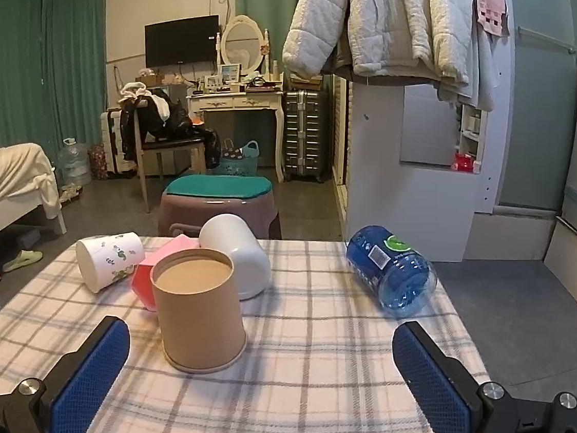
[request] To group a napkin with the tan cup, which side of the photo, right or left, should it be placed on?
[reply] left
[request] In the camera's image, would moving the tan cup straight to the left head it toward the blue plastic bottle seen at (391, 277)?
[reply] no
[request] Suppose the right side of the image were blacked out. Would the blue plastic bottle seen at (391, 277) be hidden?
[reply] yes
